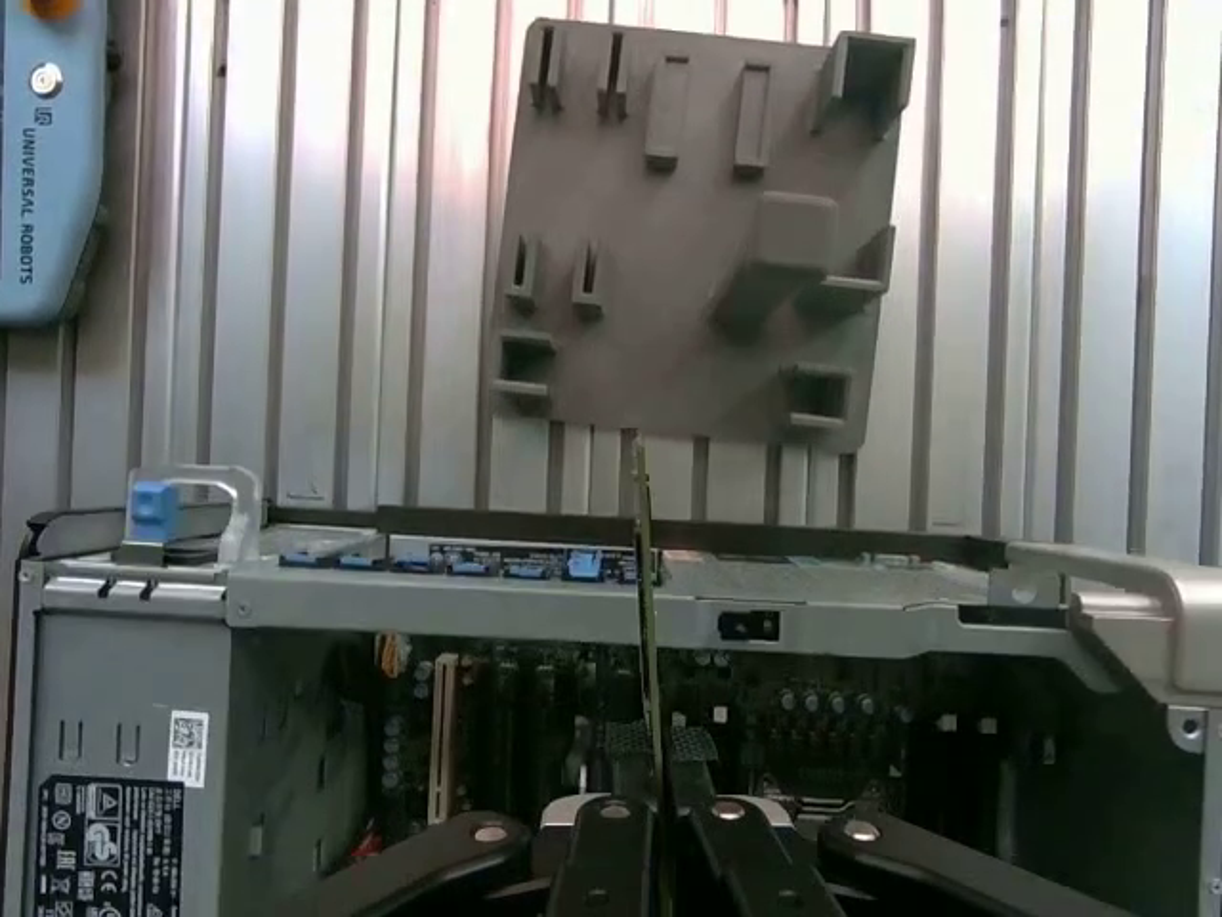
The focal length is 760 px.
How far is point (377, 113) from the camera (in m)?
0.42
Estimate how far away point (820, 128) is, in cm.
40.4
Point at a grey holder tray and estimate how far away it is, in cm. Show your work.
Location: (697, 239)
Endpoints: (676, 434), (718, 37)
Apparent size = sqrt((718 - 676)^2 + (434 - 37)^2) = 399 px
Real size ≈ 21.5 cm
Distance from the camera = focal length * real size / apparent size = 760 * 21.5 / 399 = 41.0 cm
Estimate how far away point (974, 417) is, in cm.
40.8
